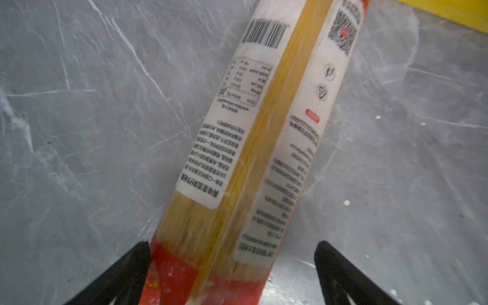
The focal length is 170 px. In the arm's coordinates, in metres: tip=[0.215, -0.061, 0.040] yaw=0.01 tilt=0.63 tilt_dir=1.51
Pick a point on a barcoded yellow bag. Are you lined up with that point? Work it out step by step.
Barcoded yellow bag: pixel (217, 238)
Where the gripper would land if it went straight down: (232, 252)
Offset right in the picture ≈ -0.008 m
Offset up in the picture ≈ 0.007 m
Picture right, in the arm's axes = (cos(yaw), sin(yaw)) = (cos(0.01), sin(0.01)) = (1.000, 0.010)
Picture up, in the arm's axes = (-sin(yaw), cos(yaw)) = (-0.010, 1.000)
Move = offset right * picture right + offset up * picture up = -0.008 * (1.000, 0.010) + 0.007 * (-0.010, 1.000) = (-0.008, 0.007) m
Goal = tip + move = (0.215, -0.061) + (-0.008, 0.007) = (0.207, -0.054) m
Length of the move = sqrt((-0.008)^2 + 0.007^2) = 0.011 m
Lined up (within 0.02 m)? 0.011 < 0.02, so yes
